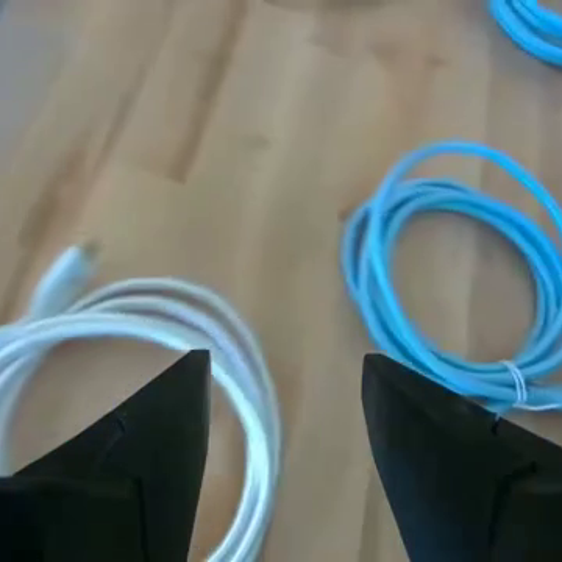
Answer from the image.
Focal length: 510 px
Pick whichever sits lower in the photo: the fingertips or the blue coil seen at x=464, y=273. The fingertips.
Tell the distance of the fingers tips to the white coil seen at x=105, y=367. About 13.9 centimeters.
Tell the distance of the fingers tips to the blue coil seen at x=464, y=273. About 23.1 centimeters.
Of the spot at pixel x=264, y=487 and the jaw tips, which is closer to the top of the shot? The jaw tips.
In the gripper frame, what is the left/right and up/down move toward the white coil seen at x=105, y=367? Left 7.2 centimeters, down 5.7 centimeters.
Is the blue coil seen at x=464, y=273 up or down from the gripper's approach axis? Down.
